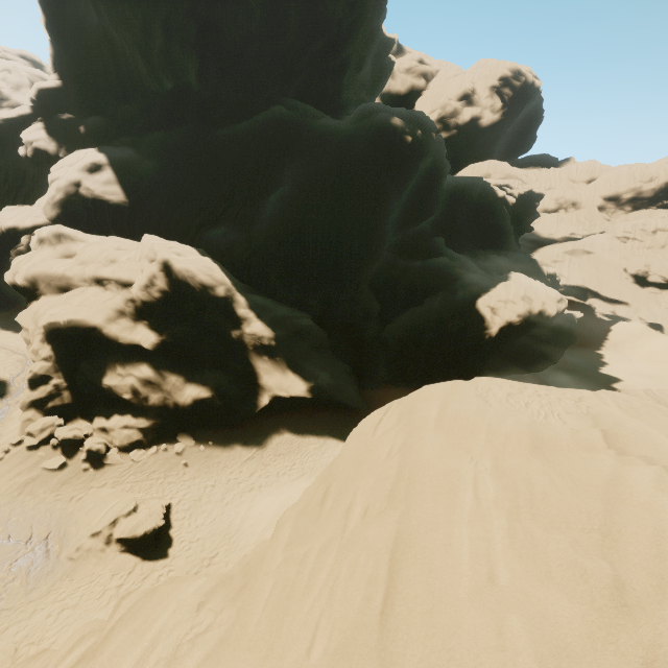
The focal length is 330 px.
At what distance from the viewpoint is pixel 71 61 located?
36625 mm

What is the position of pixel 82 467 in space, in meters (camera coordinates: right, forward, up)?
(-13.60, 18.09, -7.21)

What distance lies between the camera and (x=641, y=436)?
303 inches

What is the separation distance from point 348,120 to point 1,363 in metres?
41.2

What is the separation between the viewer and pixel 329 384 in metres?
26.5

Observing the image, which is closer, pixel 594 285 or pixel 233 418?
pixel 233 418

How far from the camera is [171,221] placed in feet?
110

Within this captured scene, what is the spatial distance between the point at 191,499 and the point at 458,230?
4127 centimetres

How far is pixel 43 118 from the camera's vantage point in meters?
36.4

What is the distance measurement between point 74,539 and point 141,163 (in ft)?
112

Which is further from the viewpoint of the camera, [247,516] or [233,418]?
[233,418]

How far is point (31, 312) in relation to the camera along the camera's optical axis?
21656mm

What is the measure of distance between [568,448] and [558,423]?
2.71 ft

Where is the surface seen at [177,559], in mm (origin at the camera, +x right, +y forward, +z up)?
(-6997, 14977, -10133)

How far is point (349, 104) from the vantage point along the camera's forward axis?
44781mm

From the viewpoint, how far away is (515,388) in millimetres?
10609

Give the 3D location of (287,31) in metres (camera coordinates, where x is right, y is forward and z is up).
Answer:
(-5.36, 38.53, 34.86)

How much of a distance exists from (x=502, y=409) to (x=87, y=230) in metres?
40.0

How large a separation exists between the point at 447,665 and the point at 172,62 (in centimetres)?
5109

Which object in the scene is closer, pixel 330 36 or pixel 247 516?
pixel 247 516

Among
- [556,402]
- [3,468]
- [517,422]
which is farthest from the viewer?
[3,468]

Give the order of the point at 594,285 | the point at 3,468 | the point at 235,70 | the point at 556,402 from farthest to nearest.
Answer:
the point at 594,285 → the point at 235,70 → the point at 3,468 → the point at 556,402

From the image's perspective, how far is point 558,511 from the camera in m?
5.92
